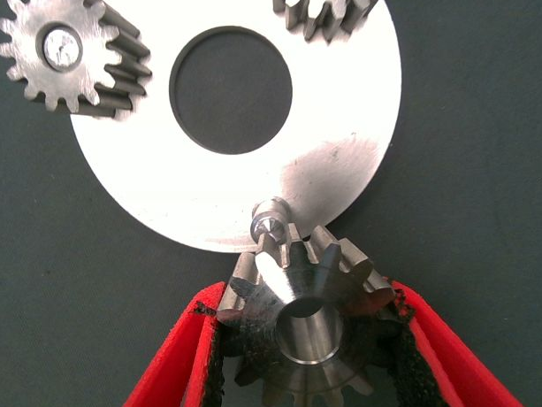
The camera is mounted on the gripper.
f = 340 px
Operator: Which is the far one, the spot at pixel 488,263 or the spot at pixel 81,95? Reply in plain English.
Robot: The spot at pixel 488,263.
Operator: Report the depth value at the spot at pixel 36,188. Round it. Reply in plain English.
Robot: Looks like 6 inches.
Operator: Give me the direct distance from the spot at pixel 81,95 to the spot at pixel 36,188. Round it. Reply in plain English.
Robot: Close to 3 inches.
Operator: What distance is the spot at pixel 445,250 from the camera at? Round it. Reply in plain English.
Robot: I'd estimate 6 inches.
